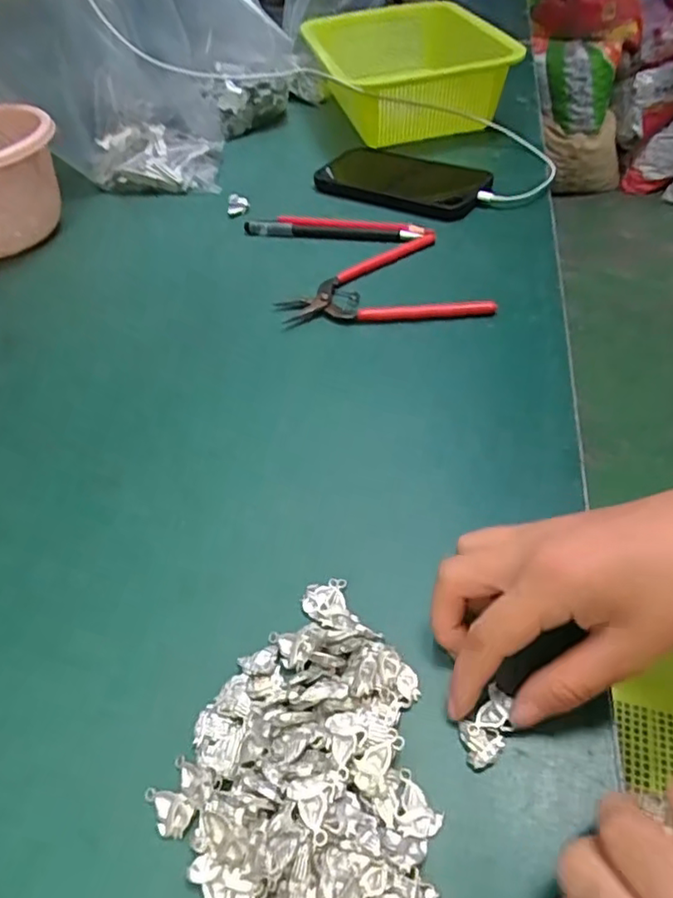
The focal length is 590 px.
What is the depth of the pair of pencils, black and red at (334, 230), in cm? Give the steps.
Opposite edges: (243, 225), (425, 233)
Physical size across the line of sight ≈ 15.6 cm
Size in pixels = √((425 - 243)² + (233 - 225)²) = 182 px
Depth = focal length · physical size / size in pixels = 590 · 15.6 / 182 = 50.6 cm
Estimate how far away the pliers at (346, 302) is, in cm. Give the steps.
Opposite edges: (284, 323), (498, 308)
Physical size across the line of sight ≈ 16.5 cm
Size in pixels = √((498 - 284)² + (323 - 308)²) = 215 px
Depth = focal length · physical size / size in pixels = 590 · 16.5 / 215 = 45.3 cm
